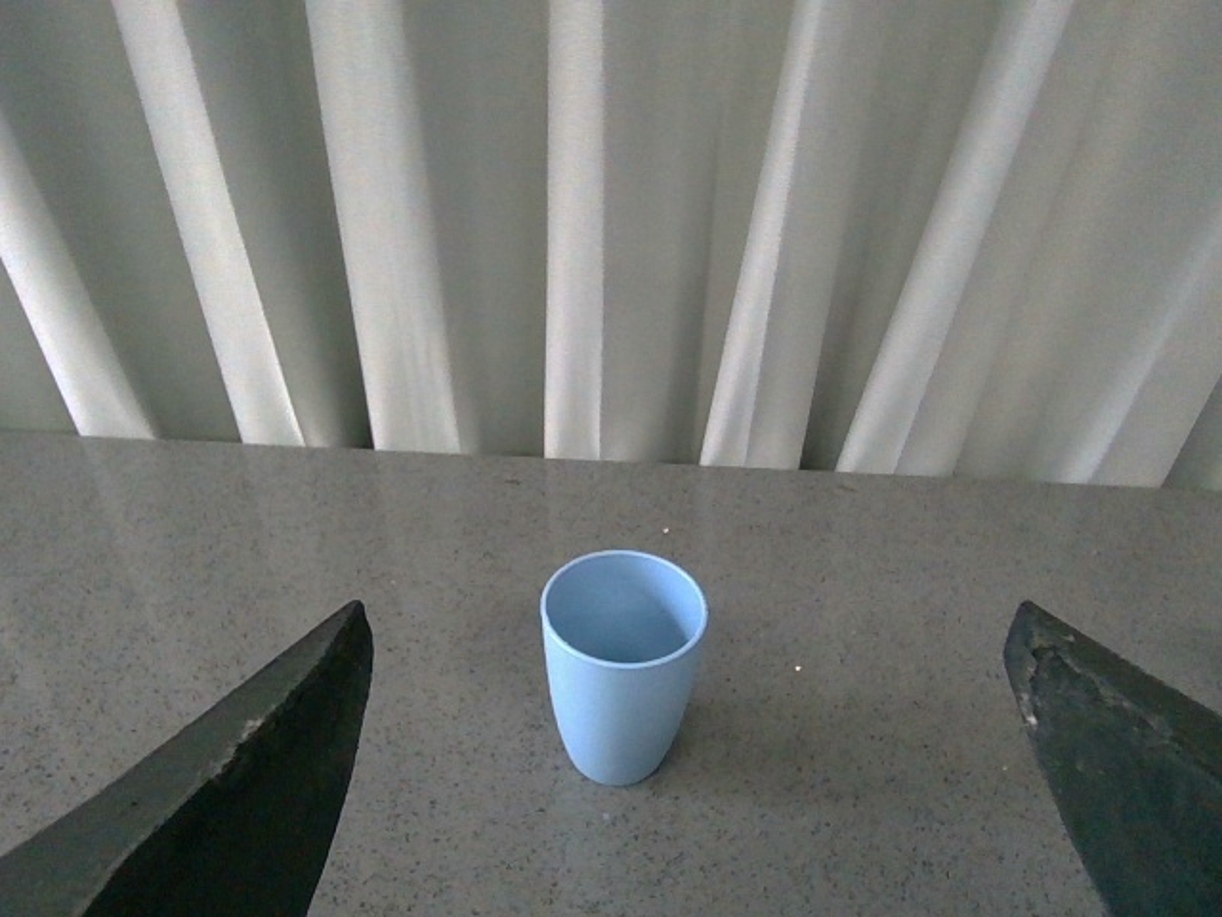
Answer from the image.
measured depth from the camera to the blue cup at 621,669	328 millimeters.
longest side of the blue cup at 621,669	120 millimeters.
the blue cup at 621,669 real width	69 millimeters.
